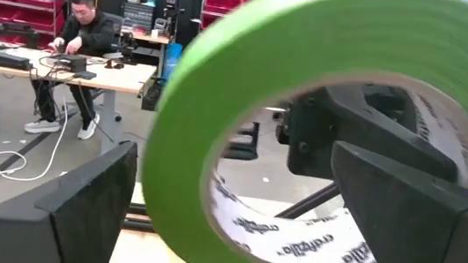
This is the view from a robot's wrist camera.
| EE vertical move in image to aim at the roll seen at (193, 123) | Up |
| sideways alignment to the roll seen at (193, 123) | Left 1.5 centimeters |
